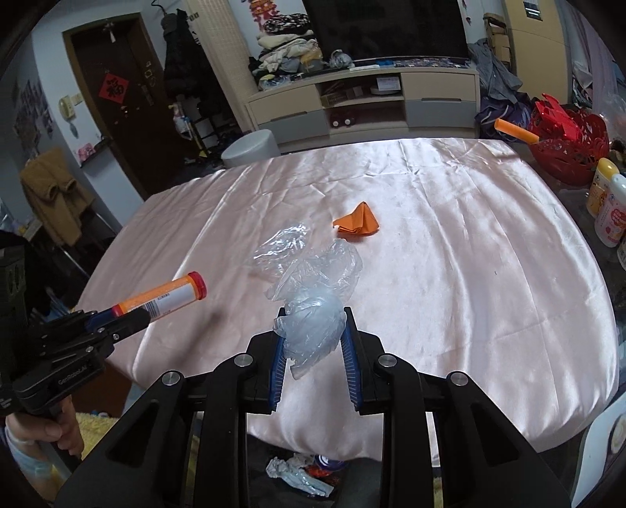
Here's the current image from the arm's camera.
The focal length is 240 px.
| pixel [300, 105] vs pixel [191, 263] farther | pixel [300, 105] |
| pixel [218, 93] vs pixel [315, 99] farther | pixel [218, 93] |
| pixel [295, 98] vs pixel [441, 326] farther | pixel [295, 98] |
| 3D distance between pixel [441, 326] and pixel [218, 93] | 7.0 ft |
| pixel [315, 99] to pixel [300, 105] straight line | 0.3 ft |
